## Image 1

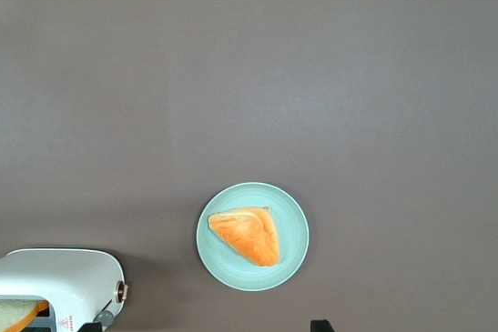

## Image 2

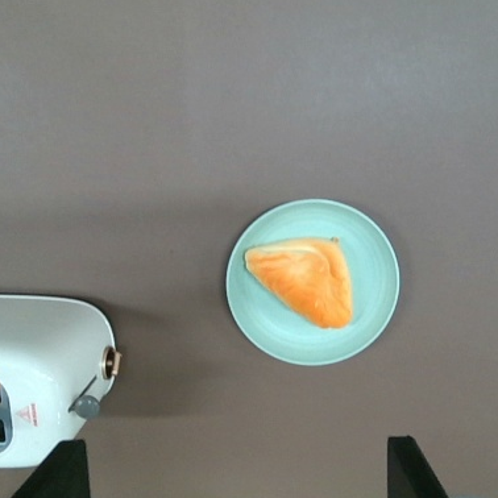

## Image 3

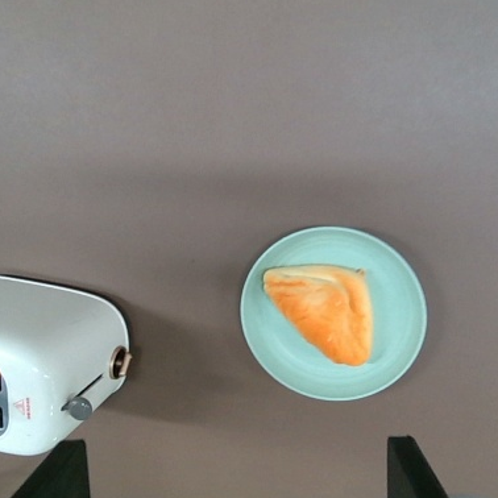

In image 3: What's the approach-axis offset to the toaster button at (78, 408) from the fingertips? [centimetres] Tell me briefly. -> About 32.4cm along the axis.
